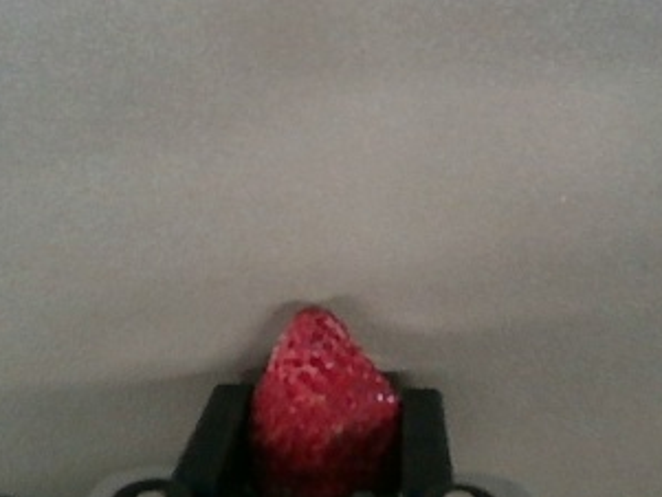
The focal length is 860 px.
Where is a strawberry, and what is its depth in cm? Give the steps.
Pixel: (317, 405)
Opposite edges: (251, 423), (399, 423)
Size in pixels = 399 - 251 = 148 px
Actual size: about 2.5 cm
Distance from the camera = focal length * actual size / size in pixels = 860 * 2.5 / 148 = 14.5 cm
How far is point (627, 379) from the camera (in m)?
0.163
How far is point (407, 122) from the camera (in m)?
0.147
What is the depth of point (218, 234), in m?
0.150
